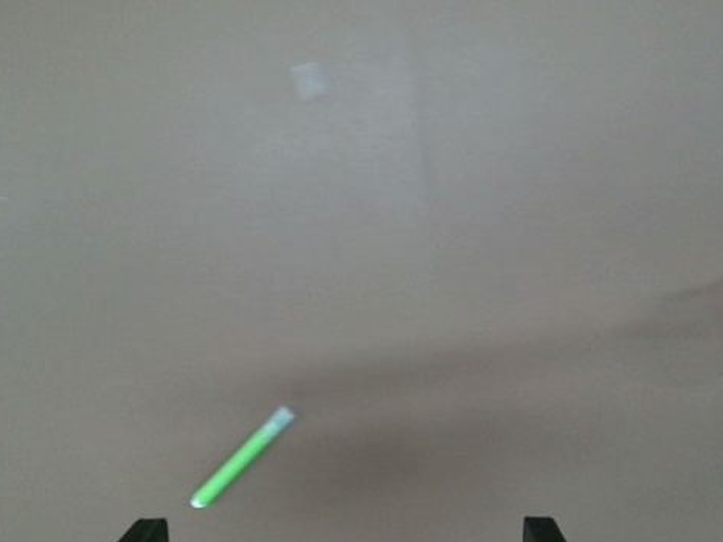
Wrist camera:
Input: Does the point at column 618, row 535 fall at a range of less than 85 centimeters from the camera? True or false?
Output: true
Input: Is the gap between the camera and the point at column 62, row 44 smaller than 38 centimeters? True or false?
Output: false
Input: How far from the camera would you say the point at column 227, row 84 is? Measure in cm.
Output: 54.5 centimeters
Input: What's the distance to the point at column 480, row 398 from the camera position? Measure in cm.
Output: 56.6 centimeters
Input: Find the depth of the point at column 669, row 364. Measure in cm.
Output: 55.3 centimeters
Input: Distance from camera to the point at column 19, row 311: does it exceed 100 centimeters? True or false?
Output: false
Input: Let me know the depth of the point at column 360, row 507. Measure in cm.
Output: 58.6 centimeters
